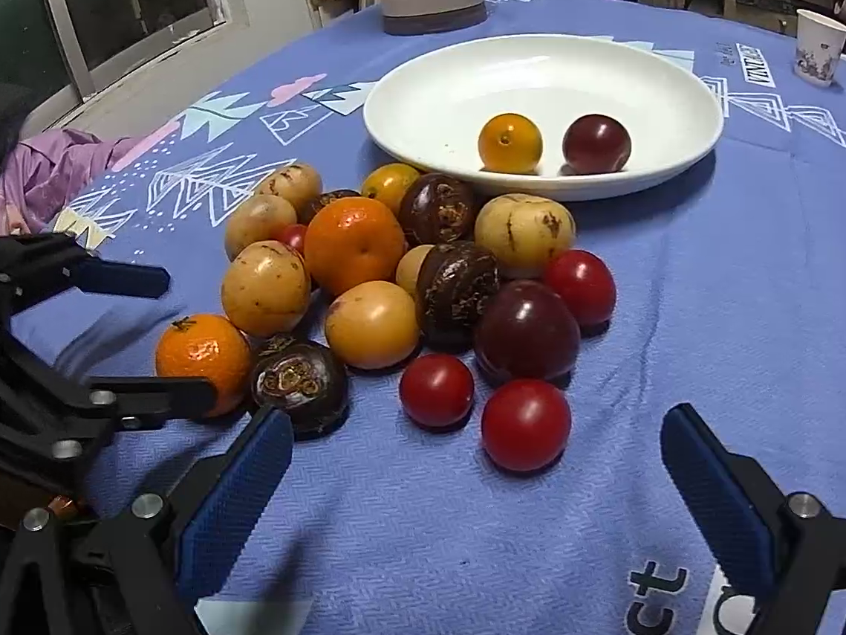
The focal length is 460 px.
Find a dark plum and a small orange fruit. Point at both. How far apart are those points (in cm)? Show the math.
Dark plum: pixel (596, 143), depth ~ 23.7 cm
Small orange fruit: pixel (510, 141), depth ~ 24.1 cm
Difference across the image ~ 4.7 cm
Depth difference = 24.1 - 23.7 = 0.4 cm
Total distance = sqrt(difference across the image**2 + depth difference**2) = sqrt(4.7**2 + 0.4**2) = 4.7 cm
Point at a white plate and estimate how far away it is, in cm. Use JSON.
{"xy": [453, 91], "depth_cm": 36.5}
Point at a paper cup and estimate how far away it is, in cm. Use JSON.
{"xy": [821, 47], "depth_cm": 36.4}
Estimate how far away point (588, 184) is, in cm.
21.5
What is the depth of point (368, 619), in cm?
11.2
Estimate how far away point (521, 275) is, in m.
0.20
